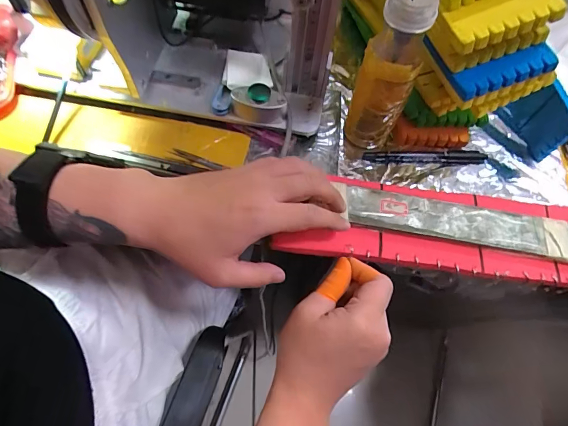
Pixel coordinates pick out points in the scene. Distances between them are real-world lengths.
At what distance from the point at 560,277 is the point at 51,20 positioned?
50.2cm

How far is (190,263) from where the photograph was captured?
28.7 centimetres

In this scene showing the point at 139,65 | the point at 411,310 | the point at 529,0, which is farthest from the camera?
the point at 411,310

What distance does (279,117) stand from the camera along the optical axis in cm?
39.6

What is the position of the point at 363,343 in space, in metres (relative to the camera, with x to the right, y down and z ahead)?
(0.062, 0.101, 0.284)

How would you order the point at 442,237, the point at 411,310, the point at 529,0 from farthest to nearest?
the point at 411,310
the point at 442,237
the point at 529,0

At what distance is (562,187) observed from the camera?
0.410 m

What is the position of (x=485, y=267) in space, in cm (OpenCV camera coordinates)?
(19.3, 5.2, 34.9)

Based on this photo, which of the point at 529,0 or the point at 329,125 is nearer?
the point at 529,0

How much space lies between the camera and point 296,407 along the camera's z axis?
287mm

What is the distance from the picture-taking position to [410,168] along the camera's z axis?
41.5 centimetres

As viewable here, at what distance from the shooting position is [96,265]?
443 mm

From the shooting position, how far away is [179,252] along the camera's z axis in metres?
0.282

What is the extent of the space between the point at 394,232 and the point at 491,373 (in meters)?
0.890

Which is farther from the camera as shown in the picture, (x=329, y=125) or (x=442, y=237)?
(x=329, y=125)

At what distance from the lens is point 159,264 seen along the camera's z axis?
46.7cm

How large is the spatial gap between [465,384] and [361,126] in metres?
0.949

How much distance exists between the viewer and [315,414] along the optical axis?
0.292 m

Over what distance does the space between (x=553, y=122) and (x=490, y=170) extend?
0.256ft

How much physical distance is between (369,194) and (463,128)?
152 mm

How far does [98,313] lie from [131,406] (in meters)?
0.104

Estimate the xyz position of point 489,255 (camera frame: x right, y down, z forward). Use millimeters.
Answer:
(198, 41, 353)

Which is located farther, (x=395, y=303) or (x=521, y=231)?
(x=395, y=303)
